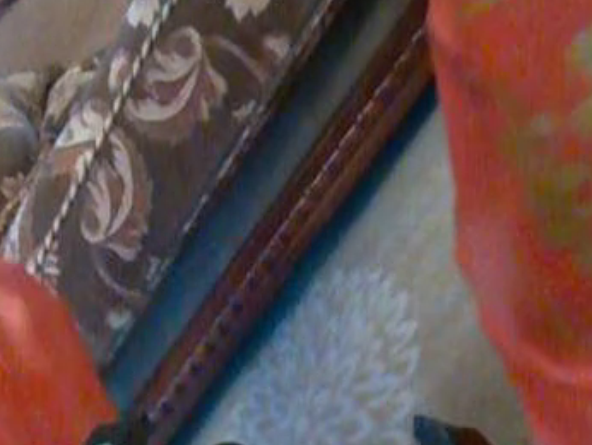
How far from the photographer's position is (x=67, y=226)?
0.813 meters

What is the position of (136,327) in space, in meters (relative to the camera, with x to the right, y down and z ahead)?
(-0.283, 0.139, 0.954)

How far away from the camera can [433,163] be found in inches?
36.88

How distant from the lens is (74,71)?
4.793 feet

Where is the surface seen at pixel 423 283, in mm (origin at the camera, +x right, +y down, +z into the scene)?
(183, 67, 824)

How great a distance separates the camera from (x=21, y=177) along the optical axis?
3.240ft

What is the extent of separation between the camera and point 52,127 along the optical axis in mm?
1272

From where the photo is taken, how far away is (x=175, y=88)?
2.545 ft

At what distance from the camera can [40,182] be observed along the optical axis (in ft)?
2.756

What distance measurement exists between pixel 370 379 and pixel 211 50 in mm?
419

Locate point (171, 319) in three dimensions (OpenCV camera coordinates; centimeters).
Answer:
(-22.1, 12.9, 96.8)

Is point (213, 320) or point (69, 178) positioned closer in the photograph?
point (69, 178)

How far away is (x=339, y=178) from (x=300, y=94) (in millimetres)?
127

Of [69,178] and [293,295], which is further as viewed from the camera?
[293,295]

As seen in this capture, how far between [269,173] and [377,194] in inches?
8.46

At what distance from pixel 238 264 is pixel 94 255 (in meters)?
0.247

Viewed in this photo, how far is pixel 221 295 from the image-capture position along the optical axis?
0.965m

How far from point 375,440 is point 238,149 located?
35.8cm

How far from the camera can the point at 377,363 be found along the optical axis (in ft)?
2.693

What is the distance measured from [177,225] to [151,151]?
0.296 feet
